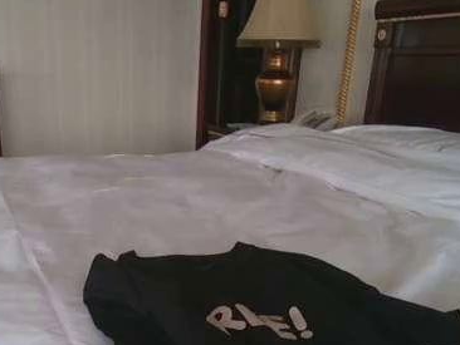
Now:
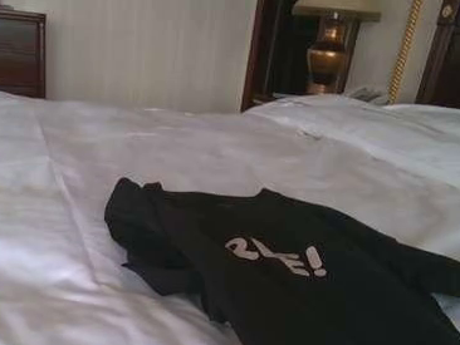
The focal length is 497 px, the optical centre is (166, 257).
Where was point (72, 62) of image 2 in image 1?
[24, 108]
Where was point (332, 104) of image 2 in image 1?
[287, 135]
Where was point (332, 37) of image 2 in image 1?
[277, 65]
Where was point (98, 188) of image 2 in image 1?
[72, 262]
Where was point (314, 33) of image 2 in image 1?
[259, 61]
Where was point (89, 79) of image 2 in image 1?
[43, 124]
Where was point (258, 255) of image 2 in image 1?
[245, 324]
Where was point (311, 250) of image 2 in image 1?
[293, 310]
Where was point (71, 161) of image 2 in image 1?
[39, 232]
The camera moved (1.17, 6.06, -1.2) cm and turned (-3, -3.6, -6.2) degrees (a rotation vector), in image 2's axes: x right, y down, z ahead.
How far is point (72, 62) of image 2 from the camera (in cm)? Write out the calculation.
Match in image 1: (24, 108)
Lens distortion: small
Corrected for the turn = (24, 108) rotated by (3, 3.6, 6.2) degrees = (73, 69)
Parallax in y = 69 - 62 = 7 px, too small to triangulate
Estimated depth ≈ 338.1 cm
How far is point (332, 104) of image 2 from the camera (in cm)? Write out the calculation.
Match in image 1: (287, 135)
Lens distortion: small
Corrected for the turn = (287, 135) rotated by (3, 3.6, 6.2) degrees = (337, 121)
Parallax in y = 121 - 104 = 17 px
Pixels from centre = 121 - 257 = -136 px
Depth = (focal length · move down - pixels from centre · move ahead) / parallax = (497 · 6.06 - (-136) · (-1.2)) / 17 = (3011.82 - 163.2) / 17 = 2848.62 / 17 = 167.6 cm
